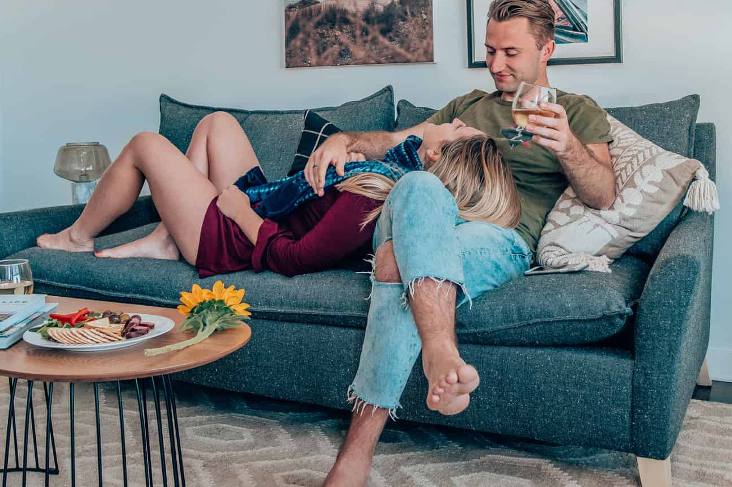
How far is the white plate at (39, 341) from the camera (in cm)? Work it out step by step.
Edges: (27, 343), (175, 324)
Actual size: about 26.8 cm
Size in the image = sqrt((175 - 27)^2 + (343 - 324)^2) = 149 px
Focal length: about 820 px
Depth = focal length * actual size / size in the image = 820 * 26.8 / 149 = 147.5 cm
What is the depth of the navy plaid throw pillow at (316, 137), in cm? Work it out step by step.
Edges: (336, 125), (288, 174)
Actual size: about 21.6 cm
Size in the image = sqrt((336 - 288)^2 + (174 - 125)^2) = 69 px
Depth = focal length * actual size / size in the image = 820 * 21.6 / 69 = 256.7 cm
